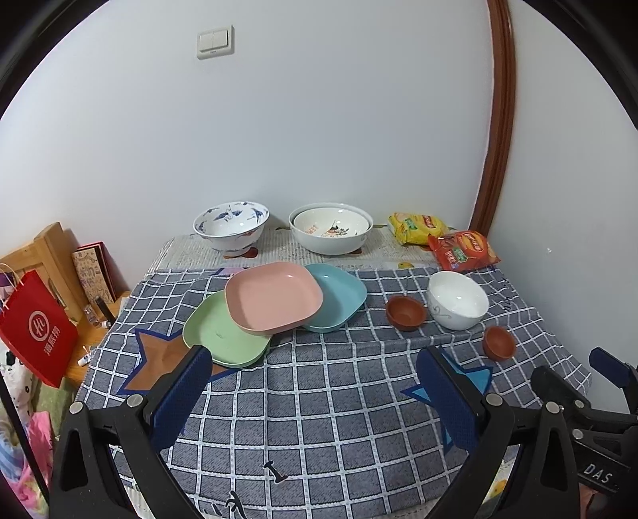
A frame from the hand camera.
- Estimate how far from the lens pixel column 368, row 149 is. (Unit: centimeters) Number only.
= 56.9
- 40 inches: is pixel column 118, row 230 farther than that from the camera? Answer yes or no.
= no
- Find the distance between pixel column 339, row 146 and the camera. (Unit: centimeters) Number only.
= 55.8
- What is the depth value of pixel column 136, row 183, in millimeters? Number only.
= 520
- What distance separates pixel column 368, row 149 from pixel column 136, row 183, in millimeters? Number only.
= 649
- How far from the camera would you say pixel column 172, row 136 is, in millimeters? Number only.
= 472
